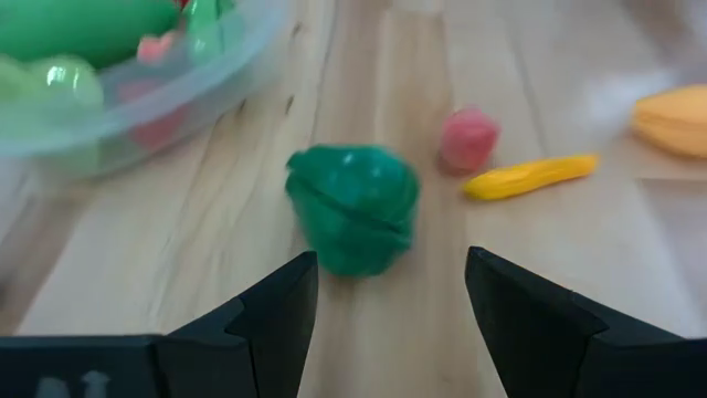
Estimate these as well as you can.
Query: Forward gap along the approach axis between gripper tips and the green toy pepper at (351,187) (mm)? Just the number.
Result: 19
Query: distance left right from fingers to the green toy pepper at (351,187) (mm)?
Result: left 12
